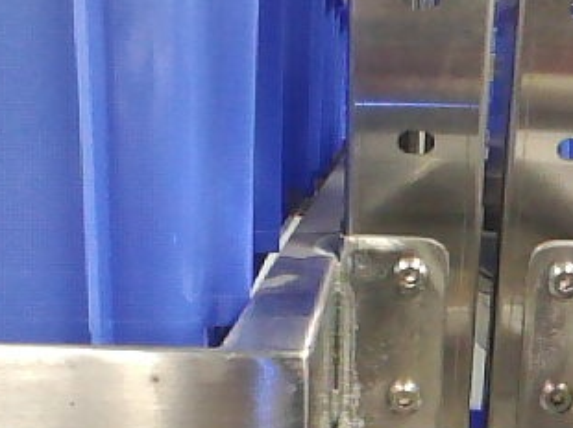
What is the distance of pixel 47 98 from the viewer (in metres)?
0.239

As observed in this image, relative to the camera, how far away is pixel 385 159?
0.318 metres

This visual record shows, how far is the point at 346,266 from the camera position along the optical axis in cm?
33.0

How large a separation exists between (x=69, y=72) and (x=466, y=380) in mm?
198

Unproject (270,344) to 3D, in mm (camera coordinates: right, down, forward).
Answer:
(-4, 33, 227)

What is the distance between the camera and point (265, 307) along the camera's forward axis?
26.4 centimetres

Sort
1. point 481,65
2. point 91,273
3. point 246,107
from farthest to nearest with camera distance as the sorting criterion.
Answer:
1. point 481,65
2. point 246,107
3. point 91,273

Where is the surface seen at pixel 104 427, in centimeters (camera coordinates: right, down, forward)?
(-4.4, 5.1, 22.2)

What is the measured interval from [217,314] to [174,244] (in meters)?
0.031

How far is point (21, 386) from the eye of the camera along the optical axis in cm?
22.4

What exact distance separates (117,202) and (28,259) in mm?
27

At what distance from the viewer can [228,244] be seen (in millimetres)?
266

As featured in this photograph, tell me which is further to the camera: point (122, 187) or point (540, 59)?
point (540, 59)

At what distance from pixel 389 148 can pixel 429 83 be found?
26 mm

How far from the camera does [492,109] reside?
1.100 ft

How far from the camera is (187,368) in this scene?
0.219m

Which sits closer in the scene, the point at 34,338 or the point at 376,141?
the point at 34,338

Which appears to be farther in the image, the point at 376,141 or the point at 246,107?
the point at 376,141

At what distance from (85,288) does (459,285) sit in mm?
144

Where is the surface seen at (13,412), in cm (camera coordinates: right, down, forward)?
(-6.5, 4.8, 22.4)

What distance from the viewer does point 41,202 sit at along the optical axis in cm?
24.3

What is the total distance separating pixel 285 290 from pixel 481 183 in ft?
0.283

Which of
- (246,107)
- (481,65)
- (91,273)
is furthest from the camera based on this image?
(481,65)
